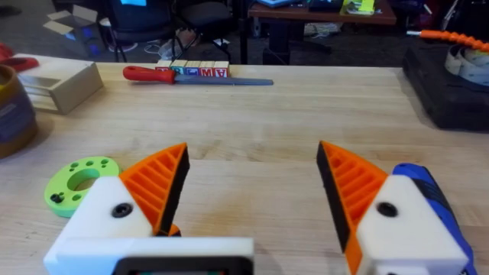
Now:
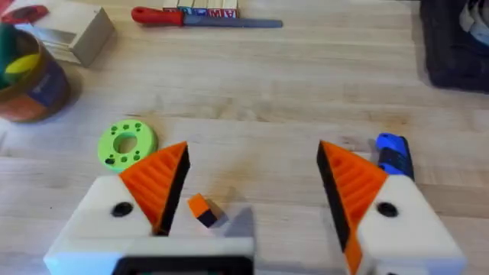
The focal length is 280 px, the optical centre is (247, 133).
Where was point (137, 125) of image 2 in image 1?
[103, 161]
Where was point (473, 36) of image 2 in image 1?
[464, 78]
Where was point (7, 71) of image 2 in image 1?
out of view
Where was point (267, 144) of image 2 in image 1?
[260, 184]
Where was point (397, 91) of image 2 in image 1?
[402, 133]
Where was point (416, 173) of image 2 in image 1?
[454, 211]
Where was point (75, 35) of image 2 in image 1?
[58, 80]
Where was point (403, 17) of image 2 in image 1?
[390, 78]
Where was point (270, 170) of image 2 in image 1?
[265, 212]
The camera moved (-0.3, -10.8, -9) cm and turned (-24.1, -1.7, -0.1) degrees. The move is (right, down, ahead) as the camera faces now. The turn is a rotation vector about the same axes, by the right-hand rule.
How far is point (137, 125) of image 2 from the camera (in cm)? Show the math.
In image 1: (103, 161)
Lens distortion: small
With the camera's turn undone = (103, 161) rotated by (24.1, 1.7, 0.1) degrees = (107, 40)
Disparity in y = 40 − 125 = -85 px
Pixels from centre = 40 − 133 = -93 px
Depth = (focal length × move down − pixels from centre × move ahead) ÷ disparity = (280 × (-10.8) − (-93) × (-9)) ÷ (-85) = (-3024 − 837) ÷ (-85) = -3861 ÷ (-85) = 45.4 cm
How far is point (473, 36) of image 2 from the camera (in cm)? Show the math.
In image 1: (464, 78)
Lens distortion: small
With the camera's turn undone = (464, 78) rotated by (24.1, 1.7, 0.1) degrees = (525, -68)
Disparity in y = -68 − 36 = -104 px
Pixels from centre = -68 − 133 = -201 px
Depth = (focal length × move down − pixels from centre × move ahead) ÷ disparity = (280 × (-10.8) − (-201) × (-9)) ÷ (-104) = (-3024 − 1809) ÷ (-104) = -4833 ÷ (-104) = 46.5 cm
